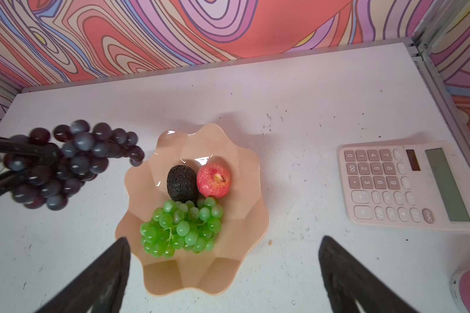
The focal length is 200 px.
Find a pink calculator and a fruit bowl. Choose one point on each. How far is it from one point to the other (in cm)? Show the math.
Pink calculator: pixel (410, 185), depth: about 31.7 cm
Fruit bowl: pixel (206, 271), depth: about 30.2 cm
Offset in the image plane: about 34.4 cm
Depth offset = 31.7 - 30.2 = 1.5 cm
Distance = sqrt(offset in the image plane^2 + depth offset^2) = sqrt(34.4^2 + 1.5^2) = 34.4 cm
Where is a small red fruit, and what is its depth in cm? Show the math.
Position in the image: (213, 177)
Edge pixels: (196, 180), (230, 180)
Apparent size = 230 - 196 = 34 px
Real size: about 5.9 cm
Distance from the camera = focal length * real size / apparent size = 200 * 5.9 / 34 = 34.7 cm
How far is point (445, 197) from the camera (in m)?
0.298
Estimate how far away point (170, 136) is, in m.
0.396
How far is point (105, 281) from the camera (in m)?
0.076
